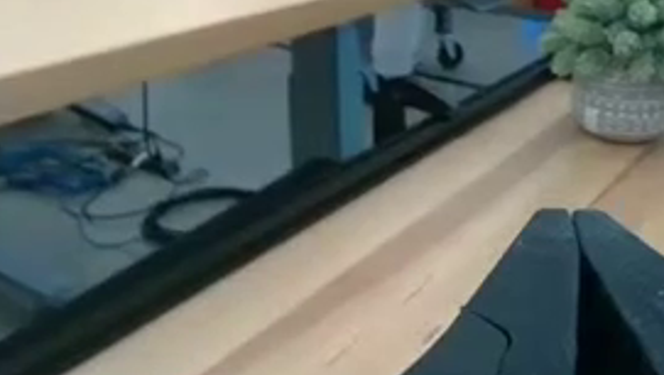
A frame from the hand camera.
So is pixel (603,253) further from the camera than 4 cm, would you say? Yes.
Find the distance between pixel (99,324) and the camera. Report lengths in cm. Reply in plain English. Pixel (99,324) has a depth from the camera of 43.3 cm.
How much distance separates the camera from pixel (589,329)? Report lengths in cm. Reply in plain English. In camera coordinates, pixel (589,329) has a depth of 8.2 cm.
